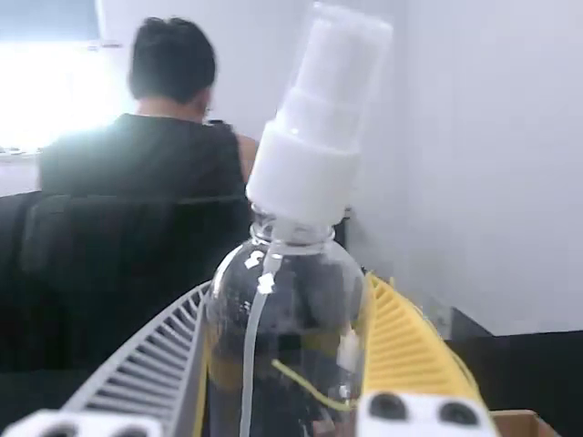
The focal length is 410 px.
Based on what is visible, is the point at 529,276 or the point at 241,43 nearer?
the point at 529,276

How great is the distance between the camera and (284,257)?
0.108 metres

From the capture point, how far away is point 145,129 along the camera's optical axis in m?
0.739

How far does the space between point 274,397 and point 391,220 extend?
70.82 inches

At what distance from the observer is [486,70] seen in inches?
46.49

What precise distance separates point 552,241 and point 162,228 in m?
0.917

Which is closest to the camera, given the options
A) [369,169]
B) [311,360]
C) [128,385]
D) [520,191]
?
[128,385]

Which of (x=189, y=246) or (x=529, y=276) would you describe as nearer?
(x=189, y=246)

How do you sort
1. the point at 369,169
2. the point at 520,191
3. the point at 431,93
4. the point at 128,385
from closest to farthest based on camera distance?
the point at 128,385 < the point at 520,191 < the point at 431,93 < the point at 369,169

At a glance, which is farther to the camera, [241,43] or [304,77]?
[241,43]

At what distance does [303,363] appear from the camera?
10.5 centimetres

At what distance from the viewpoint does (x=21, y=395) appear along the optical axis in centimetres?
47.8

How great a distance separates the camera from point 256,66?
2.041 metres

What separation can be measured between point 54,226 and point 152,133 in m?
0.251

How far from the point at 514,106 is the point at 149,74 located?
0.907 m

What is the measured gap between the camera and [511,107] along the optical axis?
3.601 ft

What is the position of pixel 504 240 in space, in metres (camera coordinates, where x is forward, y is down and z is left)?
(1.179, 0.077, -0.632)

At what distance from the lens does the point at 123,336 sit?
0.587 metres

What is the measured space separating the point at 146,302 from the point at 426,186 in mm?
1253

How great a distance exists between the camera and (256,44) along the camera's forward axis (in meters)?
2.028

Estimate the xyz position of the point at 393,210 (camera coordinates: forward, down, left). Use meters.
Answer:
(1.814, -0.013, -0.490)

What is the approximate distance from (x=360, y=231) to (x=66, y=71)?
168.4 centimetres

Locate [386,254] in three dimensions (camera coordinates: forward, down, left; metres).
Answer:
(1.885, 0.185, -0.480)
